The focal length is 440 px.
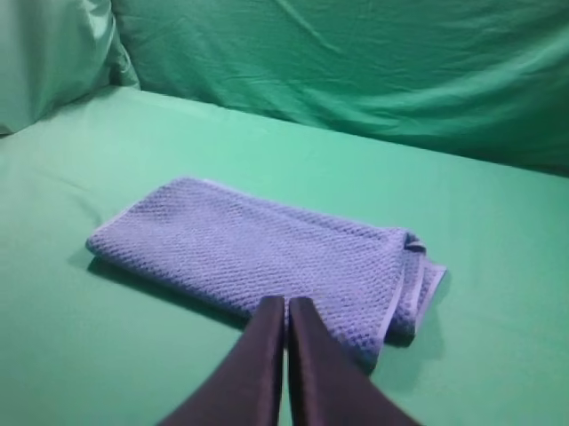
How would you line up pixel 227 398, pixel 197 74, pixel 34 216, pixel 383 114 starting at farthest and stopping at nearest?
pixel 197 74, pixel 383 114, pixel 34 216, pixel 227 398

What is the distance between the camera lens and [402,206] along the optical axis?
2.196ft

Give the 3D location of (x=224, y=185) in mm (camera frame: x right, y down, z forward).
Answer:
(-101, -28, 736)

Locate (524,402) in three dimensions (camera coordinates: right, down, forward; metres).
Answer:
(0.229, 0.192, 0.420)

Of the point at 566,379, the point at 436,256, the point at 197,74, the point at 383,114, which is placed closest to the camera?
the point at 566,379

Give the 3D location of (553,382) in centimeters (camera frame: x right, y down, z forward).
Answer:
(26.5, 17.8, 43.5)

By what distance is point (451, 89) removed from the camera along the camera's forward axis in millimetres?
757

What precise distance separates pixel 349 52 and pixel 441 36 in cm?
16.3

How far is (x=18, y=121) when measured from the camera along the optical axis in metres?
0.910

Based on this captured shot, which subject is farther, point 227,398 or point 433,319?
point 433,319

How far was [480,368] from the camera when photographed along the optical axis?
0.449 m

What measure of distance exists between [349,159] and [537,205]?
0.300m

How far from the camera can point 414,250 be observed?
0.569 m

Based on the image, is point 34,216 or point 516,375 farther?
point 34,216

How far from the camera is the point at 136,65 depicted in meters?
1.084

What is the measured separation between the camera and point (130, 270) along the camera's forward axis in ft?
1.846

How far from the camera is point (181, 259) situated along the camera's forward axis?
1.823 ft

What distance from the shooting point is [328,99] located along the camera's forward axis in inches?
34.81

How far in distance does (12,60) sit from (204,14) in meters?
0.382

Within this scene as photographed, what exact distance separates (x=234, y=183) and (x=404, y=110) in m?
0.344

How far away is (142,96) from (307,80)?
0.415 metres

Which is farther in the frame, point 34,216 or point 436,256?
point 34,216

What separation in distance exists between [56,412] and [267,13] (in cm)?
73.0
